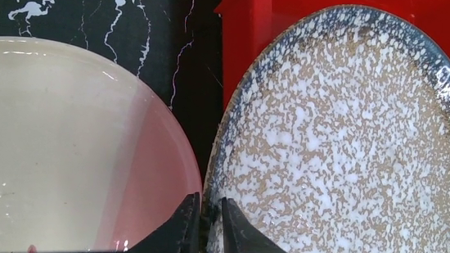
<question>From the camera's view, does the gripper sit left or right of the big speckled grey plate at (429,59)?
Options: right | left</question>
<answer>left</answer>
<question>moving the gripper 290 mm forward: do the fingertips end up short of the big speckled grey plate at (429,59)?
Options: Yes | No</question>
<answer>No</answer>
